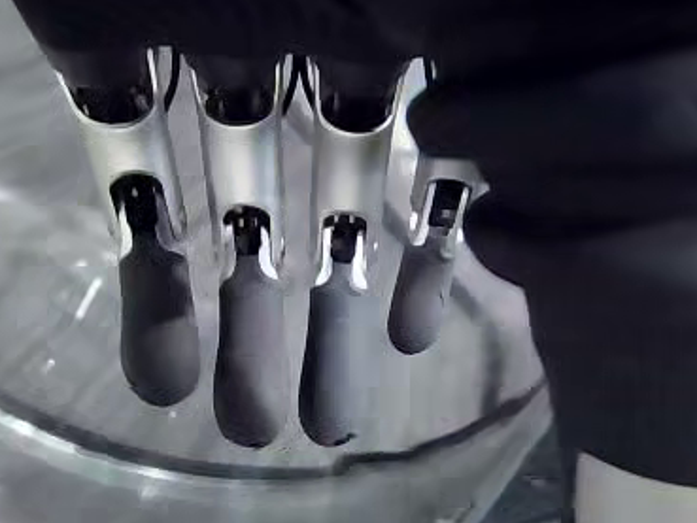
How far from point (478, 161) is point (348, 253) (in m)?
0.073

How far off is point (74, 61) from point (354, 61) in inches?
1.78

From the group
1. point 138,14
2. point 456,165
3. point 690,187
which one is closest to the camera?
point 690,187

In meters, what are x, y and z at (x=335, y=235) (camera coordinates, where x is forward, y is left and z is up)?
(0.137, 0.003, 0.006)

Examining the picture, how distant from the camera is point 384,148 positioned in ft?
0.415

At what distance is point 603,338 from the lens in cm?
6.0

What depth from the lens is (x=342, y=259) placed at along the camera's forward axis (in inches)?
5.40

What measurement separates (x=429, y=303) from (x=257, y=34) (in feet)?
0.287

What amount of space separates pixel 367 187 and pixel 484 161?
0.218 ft

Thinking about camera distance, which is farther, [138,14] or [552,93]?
[138,14]

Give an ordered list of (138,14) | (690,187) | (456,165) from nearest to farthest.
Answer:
(690,187)
(138,14)
(456,165)

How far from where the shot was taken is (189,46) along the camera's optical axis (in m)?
0.086

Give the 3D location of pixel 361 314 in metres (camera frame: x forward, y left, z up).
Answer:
(0.138, -0.003, -0.013)

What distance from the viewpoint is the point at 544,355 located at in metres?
0.070

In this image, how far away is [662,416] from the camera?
0.059 meters

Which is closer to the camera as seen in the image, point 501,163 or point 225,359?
point 501,163

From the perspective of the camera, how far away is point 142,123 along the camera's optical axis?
0.385 feet

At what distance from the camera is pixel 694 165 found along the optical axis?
49 millimetres

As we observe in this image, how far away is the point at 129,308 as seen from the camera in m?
0.127

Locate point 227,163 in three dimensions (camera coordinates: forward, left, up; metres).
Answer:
(0.133, 0.027, 0.022)

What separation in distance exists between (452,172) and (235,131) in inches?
1.91

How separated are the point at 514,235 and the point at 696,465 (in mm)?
32
